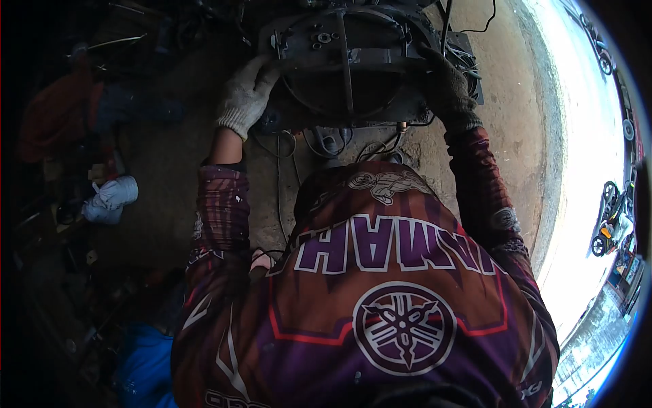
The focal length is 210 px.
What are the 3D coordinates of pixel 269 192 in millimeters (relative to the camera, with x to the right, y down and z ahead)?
(-398, -118, 1322)

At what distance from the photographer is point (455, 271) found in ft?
0.589

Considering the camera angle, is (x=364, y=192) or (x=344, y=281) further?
(x=364, y=192)

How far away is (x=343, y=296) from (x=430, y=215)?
154mm

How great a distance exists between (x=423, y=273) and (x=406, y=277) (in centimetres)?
1.8

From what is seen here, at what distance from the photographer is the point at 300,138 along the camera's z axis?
116.9cm

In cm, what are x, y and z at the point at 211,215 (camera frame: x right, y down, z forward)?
(-17.6, 0.7, 27.5)

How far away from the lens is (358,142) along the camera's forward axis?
1193 millimetres

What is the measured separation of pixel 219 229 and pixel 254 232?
1255 millimetres

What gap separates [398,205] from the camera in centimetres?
24.2

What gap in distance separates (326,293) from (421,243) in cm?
12.6

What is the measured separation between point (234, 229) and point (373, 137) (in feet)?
3.472

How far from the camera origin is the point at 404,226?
9.15 inches

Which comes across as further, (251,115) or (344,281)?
(251,115)

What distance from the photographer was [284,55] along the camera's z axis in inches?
12.90

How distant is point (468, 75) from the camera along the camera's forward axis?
1.740 ft

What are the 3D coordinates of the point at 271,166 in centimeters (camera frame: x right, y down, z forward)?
(-37.1, -27.9, 126.6)

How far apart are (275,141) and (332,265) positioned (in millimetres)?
1165

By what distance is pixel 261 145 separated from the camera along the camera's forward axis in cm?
122.2

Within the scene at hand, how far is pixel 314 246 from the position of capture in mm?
231
